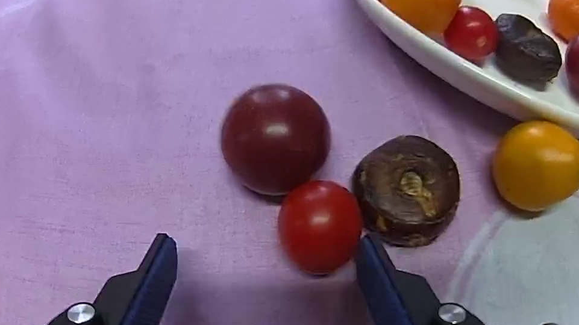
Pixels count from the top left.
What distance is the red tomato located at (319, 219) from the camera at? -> roughly 11.3 centimeters
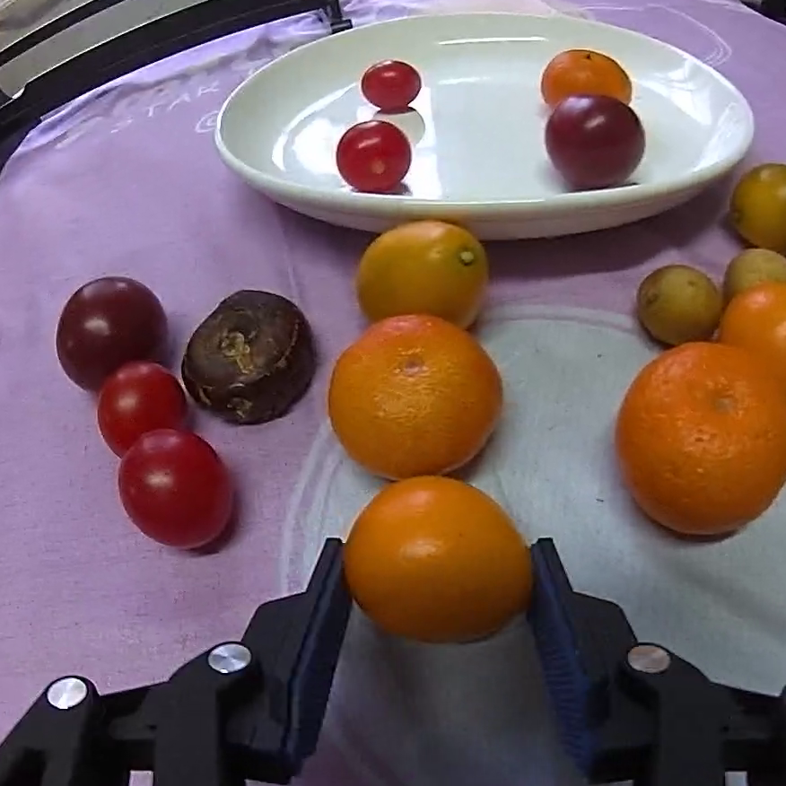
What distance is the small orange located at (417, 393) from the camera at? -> roughly 12.5 centimeters
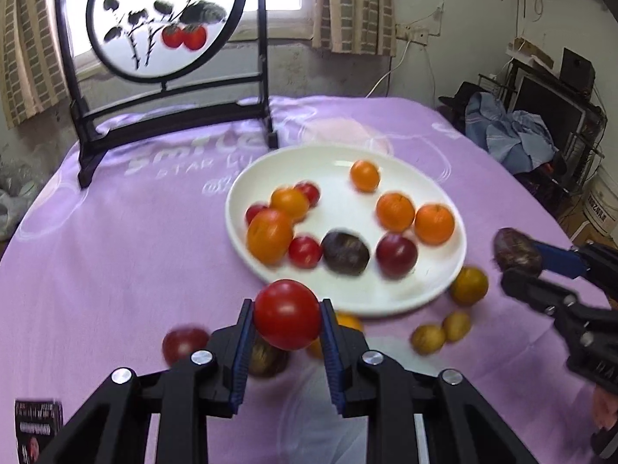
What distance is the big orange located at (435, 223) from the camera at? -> roughly 23.8 centimeters
